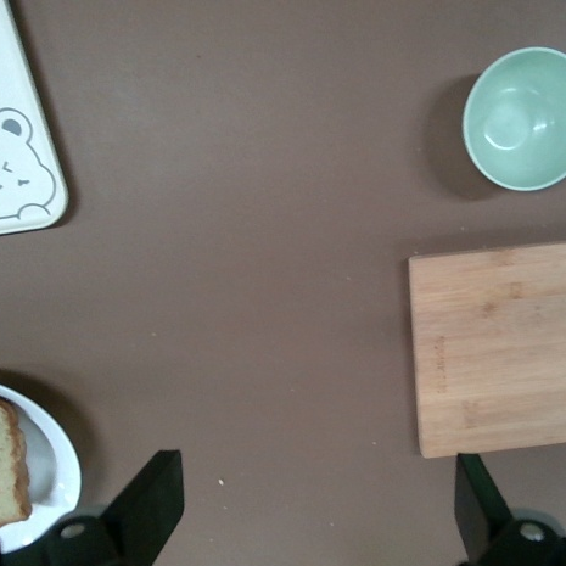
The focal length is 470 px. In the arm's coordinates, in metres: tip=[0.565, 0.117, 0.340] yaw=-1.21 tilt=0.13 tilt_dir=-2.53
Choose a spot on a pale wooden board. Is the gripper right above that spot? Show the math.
Pale wooden board: at (520, 328)
Where the gripper would land: (330, 272)
Offset right in the image ≈ 0.203 m
Offset up in the image ≈ -0.063 m
Image right, in the arm's axes = (cos(yaw), sin(yaw)) = (cos(-1.21), sin(-1.21)) = (0.353, -0.936)
Image up, in the arm's axes = (-sin(yaw), cos(yaw)) = (0.936, 0.353)
Move = offset right × image right + offset up × image up = 0.203 × (0.353, -0.936) + (-0.063) × (0.936, 0.353) = (0.013, -0.212) m
New position = tip + move = (0.565, 0.117) + (0.013, -0.212) = (0.578, -0.095) m
Distance to move = √(0.013² + (-0.212)²) = 0.212 m
Lined up (within 0.02 m)? 0.212 ≥ 0.02, so no
